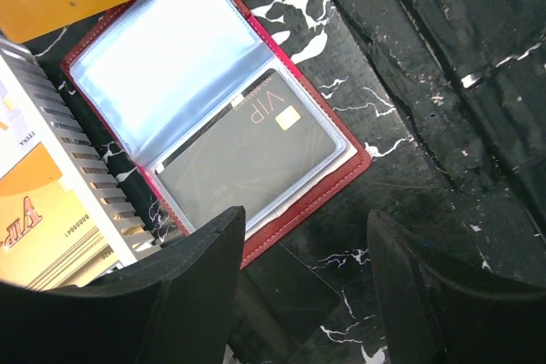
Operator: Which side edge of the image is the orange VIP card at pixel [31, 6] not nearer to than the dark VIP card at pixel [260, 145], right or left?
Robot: right
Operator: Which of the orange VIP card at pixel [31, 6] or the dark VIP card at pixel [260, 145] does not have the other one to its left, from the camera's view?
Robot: the orange VIP card
